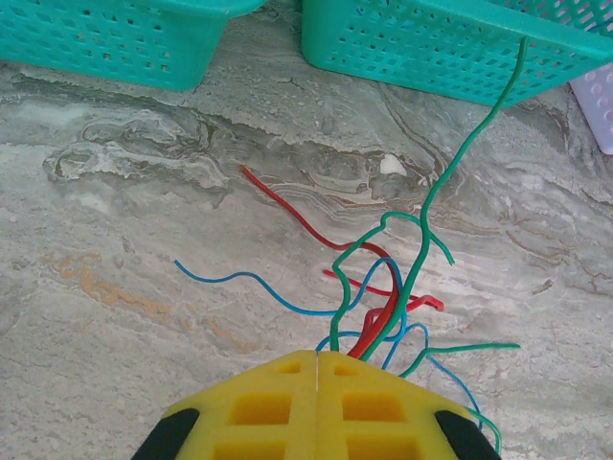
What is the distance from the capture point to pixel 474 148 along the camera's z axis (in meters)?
0.313

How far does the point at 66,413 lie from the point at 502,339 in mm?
265

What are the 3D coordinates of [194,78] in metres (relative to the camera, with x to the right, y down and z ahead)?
(-0.075, -0.098, 0.240)

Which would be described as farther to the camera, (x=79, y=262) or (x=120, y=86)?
(x=120, y=86)

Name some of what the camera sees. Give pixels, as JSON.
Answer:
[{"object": "red cable", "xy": [297, 217]}, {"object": "long green cable", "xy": [453, 165]}, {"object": "blue cable", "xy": [241, 274]}]

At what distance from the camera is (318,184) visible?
261mm

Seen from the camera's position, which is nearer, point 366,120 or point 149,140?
point 149,140

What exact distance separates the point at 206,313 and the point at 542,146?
0.321 meters

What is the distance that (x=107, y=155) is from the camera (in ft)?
0.745

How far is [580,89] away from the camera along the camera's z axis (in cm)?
36.3

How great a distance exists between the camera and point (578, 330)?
0.281 m

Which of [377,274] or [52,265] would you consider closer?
[52,265]

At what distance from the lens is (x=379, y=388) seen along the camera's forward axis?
0.071 meters

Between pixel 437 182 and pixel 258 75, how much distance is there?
0.510 ft

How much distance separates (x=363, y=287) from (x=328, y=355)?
15.9 centimetres

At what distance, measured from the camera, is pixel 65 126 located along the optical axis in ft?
0.741

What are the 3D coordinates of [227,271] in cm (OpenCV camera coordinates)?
(-5.0, 2.4, 22.4)

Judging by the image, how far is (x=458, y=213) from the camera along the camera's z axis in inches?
11.25
